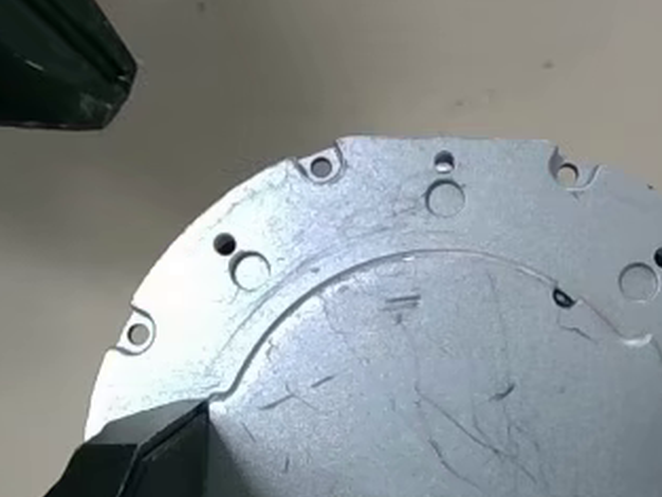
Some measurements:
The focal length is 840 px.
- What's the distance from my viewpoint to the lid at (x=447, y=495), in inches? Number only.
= 3.7
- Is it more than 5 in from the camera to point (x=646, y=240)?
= nope
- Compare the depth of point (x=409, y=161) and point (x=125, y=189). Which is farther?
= point (x=125, y=189)
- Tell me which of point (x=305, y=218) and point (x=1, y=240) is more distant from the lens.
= point (x=1, y=240)
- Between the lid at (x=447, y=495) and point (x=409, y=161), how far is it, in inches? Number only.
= 1.6
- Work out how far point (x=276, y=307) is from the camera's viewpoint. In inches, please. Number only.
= 3.9
